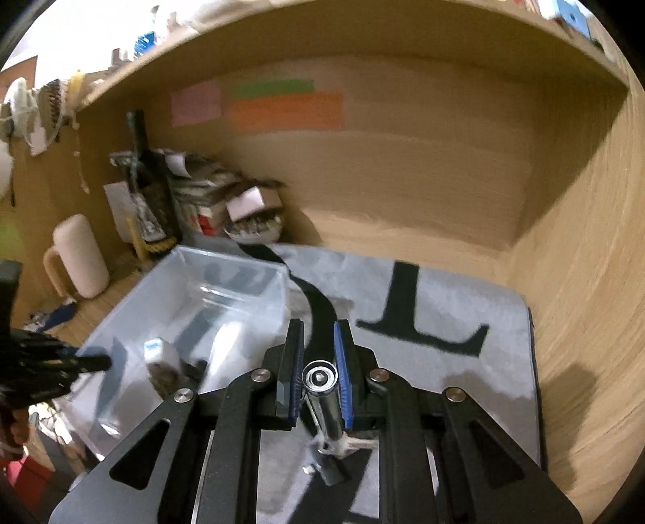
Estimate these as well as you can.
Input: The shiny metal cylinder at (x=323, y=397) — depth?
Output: 4.0in
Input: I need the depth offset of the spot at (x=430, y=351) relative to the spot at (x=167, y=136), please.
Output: -7.8in
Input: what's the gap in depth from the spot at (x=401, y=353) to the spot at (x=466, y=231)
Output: 4.2in
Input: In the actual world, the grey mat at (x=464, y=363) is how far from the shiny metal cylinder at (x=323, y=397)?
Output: 8.7in
